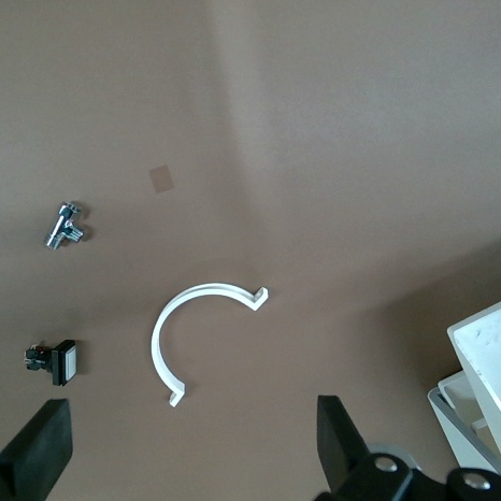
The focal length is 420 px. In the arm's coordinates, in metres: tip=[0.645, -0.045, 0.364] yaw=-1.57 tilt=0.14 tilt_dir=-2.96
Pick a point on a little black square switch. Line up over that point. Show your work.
Little black square switch: at (55, 359)
Where the gripper would land: (206, 231)
Error right in the picture: about -0.198 m
Error up in the picture: about -0.157 m
Picture right, in the arm's axes = (cos(yaw), sin(yaw)) = (cos(-1.57), sin(-1.57)) = (0.001, -1.000)
Picture up, in the arm's axes = (-sin(yaw), cos(yaw)) = (1.000, 0.001)
Move = error right * picture right + error up * picture up = -0.198 * (0.001, -1.000) + (-0.157) * (1.000, 0.001) = (-0.157, 0.198) m
New position = tip + move = (0.645, -0.045) + (-0.157, 0.198) = (0.488, 0.153) m
Length of the move = sqrt((-0.157)^2 + 0.198^2) = 0.253 m
Lined up to begin with (within 0.02 m)? 0.253 >= 0.02, so no
